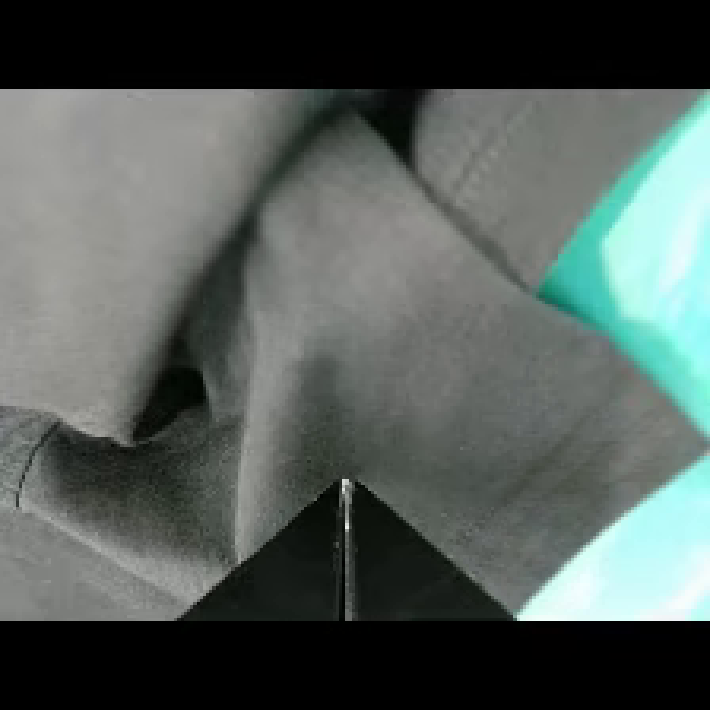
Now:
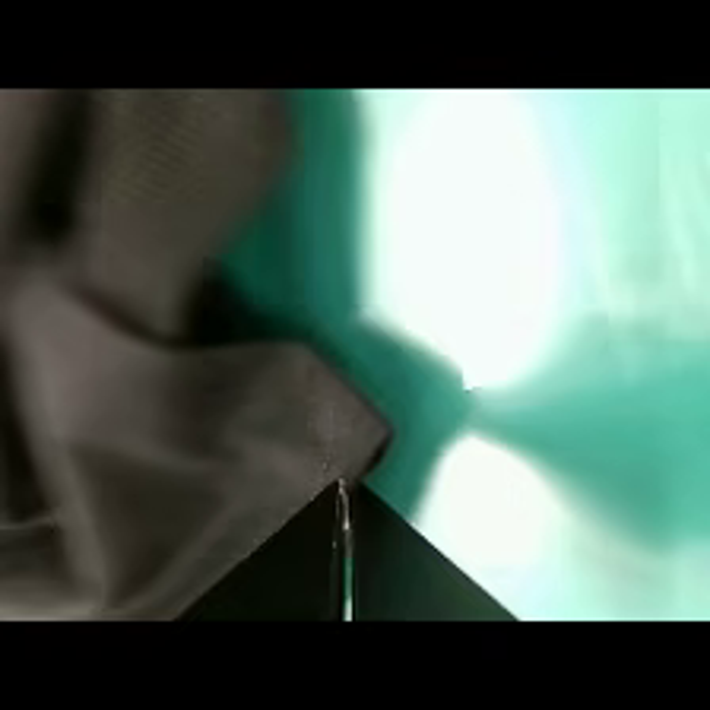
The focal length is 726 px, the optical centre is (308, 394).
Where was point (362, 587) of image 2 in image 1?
on the gripper
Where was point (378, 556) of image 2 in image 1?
on the gripper
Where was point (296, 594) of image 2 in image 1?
on the gripper
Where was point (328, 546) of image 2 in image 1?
on the gripper
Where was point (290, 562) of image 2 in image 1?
on the gripper
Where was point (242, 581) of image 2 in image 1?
on the gripper
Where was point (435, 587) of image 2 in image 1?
on the gripper
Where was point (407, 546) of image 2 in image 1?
on the gripper
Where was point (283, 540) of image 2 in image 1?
on the gripper
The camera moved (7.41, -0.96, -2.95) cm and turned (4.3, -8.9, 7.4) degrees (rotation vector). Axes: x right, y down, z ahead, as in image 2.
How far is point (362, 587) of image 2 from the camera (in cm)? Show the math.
Match in image 1: it moves with the camera, so can't triangulate
Estimated depth ≈ 11.6 cm
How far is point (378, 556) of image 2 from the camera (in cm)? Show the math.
Match in image 1: it moves with the camera, so can't triangulate
Estimated depth ≈ 12.4 cm
